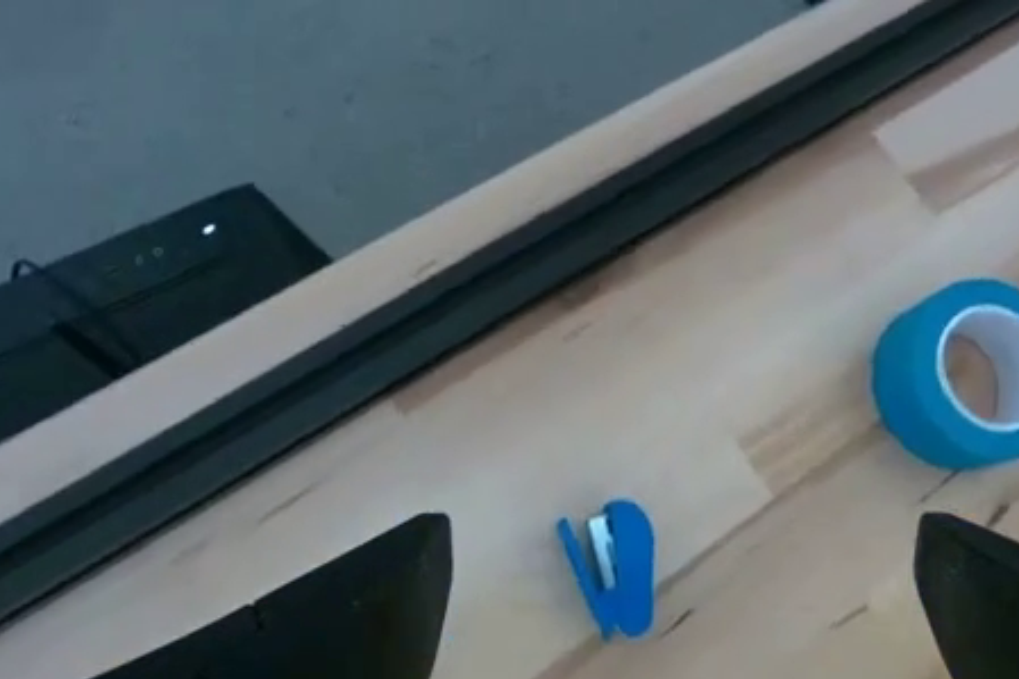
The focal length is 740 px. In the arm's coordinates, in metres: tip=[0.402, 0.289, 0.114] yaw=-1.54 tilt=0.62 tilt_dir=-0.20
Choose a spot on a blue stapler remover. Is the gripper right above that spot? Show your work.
Blue stapler remover: at (609, 559)
Spot straight below the gripper: (599, 574)
Offset right in the image ≈ 0.003 m
Offset up in the image ≈ 0.004 m
Image right, in the arm's axes = (cos(yaw), sin(yaw)) = (cos(-1.54), sin(-1.54)) = (0.031, -1.000)
Image up, in the arm's axes = (-sin(yaw), cos(yaw)) = (1.000, 0.031)
Move = offset right × image right + offset up × image up = 0.003 × (0.031, -1.000) + 0.004 × (1.000, 0.031) = (0.004, -0.003) m
Target = tip + move = (0.402, 0.289) + (0.004, -0.003) = (0.406, 0.286) m
Length of the move = √(0.004² + (-0.003)²) = 0.005 m
Lined up (within 0.02 m)? 0.005 < 0.02, so yes
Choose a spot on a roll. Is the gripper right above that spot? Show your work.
Roll: at (977, 309)
Spot straight below the gripper: (599, 574)
Offset right in the image ≈ 0.123 m
Offset up in the image ≈ 0.084 m
Image right, in the arm's axes = (cos(yaw), sin(yaw)) = (cos(-1.54), sin(-1.54)) = (0.031, -1.000)
Image up, in the arm's axes = (-sin(yaw), cos(yaw)) = (1.000, 0.031)
Move = offset right × image right + offset up × image up = 0.123 × (0.031, -1.000) + 0.084 × (1.000, 0.031) = (0.088, -0.120) m
Target = tip + move = (0.402, 0.289) + (0.088, -0.120) = (0.490, 0.169) m
Length of the move = √(0.088² + (-0.120)²) = 0.149 m
Lined up (within 0.02 m)? 0.149 ≥ 0.02, so no
